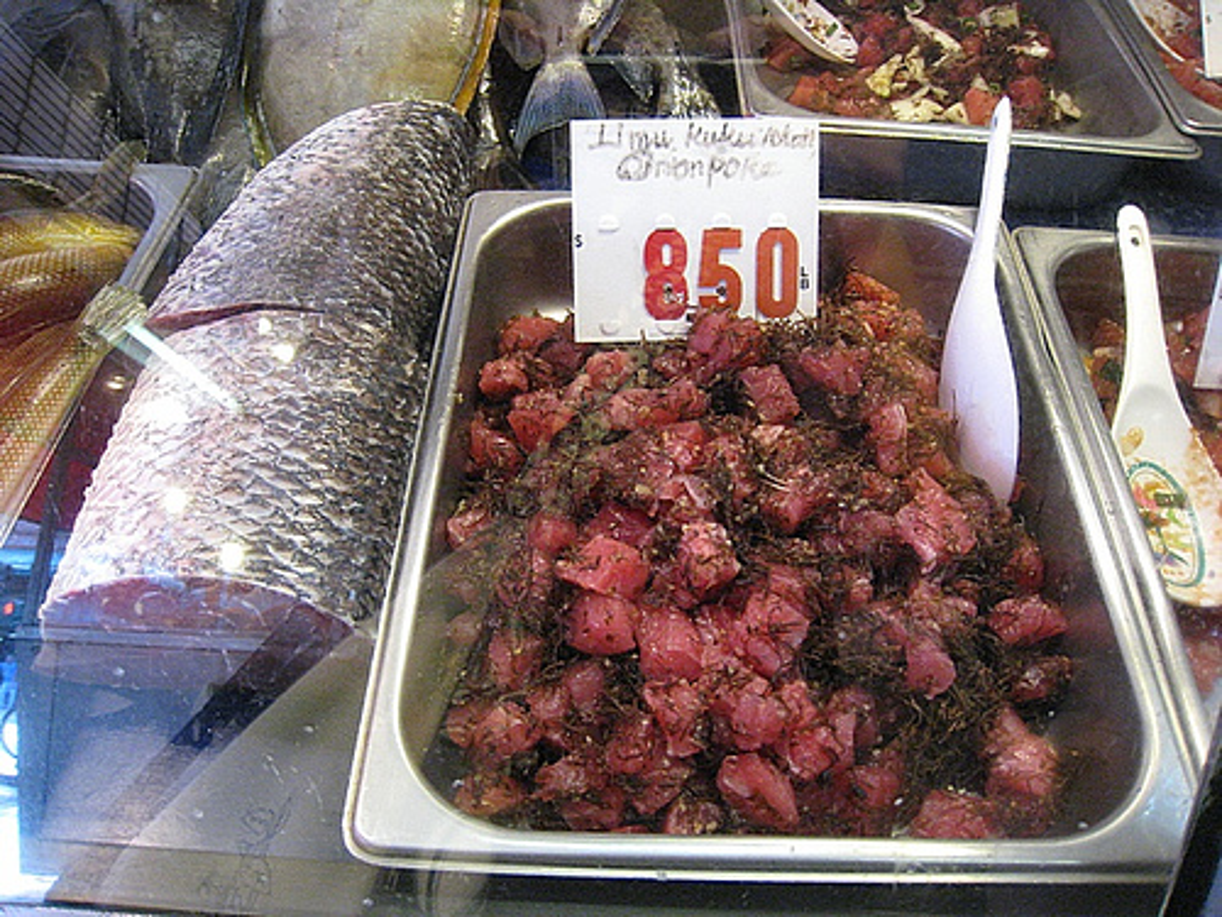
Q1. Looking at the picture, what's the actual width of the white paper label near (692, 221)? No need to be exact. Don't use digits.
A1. Twelve centimetres

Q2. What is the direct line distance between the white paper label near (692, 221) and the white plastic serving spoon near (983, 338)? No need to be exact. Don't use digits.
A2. Fourteen centimetres

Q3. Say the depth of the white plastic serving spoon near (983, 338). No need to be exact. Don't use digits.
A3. Sixty-five centimetres

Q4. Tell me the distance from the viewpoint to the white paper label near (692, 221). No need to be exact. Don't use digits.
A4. Sixty-seven centimetres

